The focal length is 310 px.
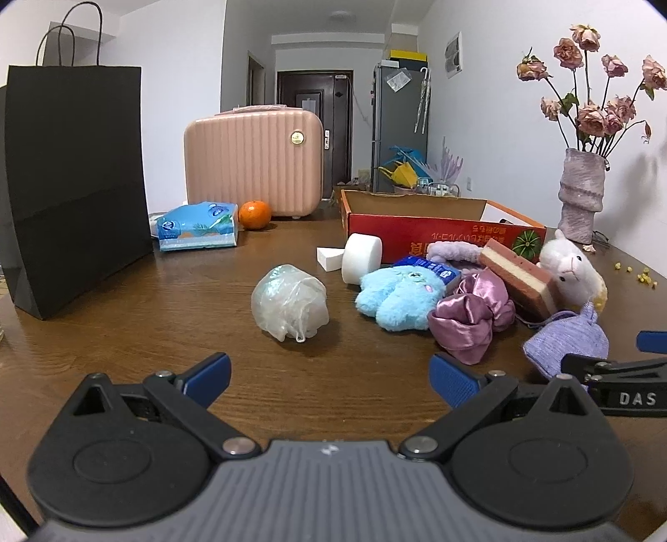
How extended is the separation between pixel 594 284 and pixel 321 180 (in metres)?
0.549

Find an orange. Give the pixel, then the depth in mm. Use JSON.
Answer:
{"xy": [254, 214], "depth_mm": 576}

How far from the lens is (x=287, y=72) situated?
408.9 centimetres

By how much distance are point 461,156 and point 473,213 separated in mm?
1695

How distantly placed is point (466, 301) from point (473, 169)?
1954mm

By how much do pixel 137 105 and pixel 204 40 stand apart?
2.749m

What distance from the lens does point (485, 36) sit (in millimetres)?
1300

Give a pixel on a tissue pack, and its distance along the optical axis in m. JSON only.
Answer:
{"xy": [196, 227], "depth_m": 0.467}

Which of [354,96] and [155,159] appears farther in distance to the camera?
[354,96]

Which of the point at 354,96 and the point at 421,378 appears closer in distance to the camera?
the point at 421,378

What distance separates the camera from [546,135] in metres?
0.995

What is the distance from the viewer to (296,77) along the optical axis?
4.135 meters

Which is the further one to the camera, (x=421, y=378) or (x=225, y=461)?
(x=421, y=378)

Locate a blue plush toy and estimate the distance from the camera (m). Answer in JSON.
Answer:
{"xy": [396, 295], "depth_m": 0.288}

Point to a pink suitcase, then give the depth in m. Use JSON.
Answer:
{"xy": [254, 158], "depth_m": 0.604}

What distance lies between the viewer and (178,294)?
0.346 m

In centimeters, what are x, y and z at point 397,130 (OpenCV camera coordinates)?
(68.2, -151.8, 288.2)

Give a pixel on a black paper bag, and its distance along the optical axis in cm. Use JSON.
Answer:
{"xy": [71, 179], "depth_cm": 28.9}

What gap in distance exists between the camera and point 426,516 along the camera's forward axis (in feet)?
0.126

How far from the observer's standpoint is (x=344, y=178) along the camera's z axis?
4.815 meters

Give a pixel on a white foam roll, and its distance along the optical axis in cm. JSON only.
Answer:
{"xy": [360, 259], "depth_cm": 33.9}

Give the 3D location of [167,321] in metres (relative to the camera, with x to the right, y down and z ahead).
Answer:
(-0.170, 0.044, 0.291)

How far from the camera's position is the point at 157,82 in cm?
225.1
